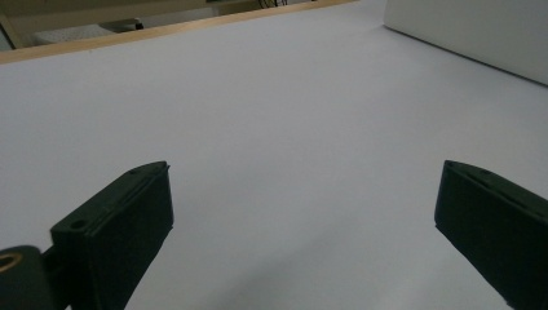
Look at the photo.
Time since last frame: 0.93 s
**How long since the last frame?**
It has been 0.93 s since the last frame.

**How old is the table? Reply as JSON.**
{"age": null, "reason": "can't tell from the photo"}

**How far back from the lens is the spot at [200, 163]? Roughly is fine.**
around 20 cm

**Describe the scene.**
A mostly empty white surface fills the view, with a wooden strip along its far edge. Two dark gripper fingers reach in from the lower left and right. Part of a plain pale object shows at the top right.

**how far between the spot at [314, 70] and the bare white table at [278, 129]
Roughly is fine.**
around 12 cm

